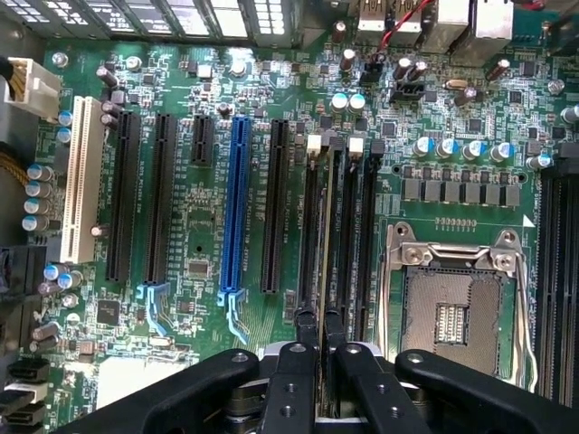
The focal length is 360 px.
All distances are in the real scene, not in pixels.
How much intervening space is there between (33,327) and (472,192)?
0.241 metres

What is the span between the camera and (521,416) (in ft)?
0.251

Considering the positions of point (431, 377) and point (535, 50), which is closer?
point (431, 377)

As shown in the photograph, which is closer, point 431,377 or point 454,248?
point 431,377

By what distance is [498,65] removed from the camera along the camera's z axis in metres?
0.179

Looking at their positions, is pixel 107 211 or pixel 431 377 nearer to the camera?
pixel 431 377

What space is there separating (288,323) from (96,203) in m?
0.121

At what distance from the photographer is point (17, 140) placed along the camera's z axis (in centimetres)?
19.0

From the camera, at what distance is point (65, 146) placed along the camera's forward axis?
7.52 inches

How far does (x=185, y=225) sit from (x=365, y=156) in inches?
4.04

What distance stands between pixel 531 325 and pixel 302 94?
0.172 m

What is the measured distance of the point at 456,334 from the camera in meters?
0.184

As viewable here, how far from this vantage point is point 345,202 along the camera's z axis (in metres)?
0.186

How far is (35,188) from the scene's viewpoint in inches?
7.31

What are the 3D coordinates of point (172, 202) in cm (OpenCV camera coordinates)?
(-6.3, -1.0, 19.3)

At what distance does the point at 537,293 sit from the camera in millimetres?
184

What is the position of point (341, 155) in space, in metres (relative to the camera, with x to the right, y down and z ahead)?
(0.028, -0.035, 0.189)

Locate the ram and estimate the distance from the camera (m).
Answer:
(322, 257), 0.185 m
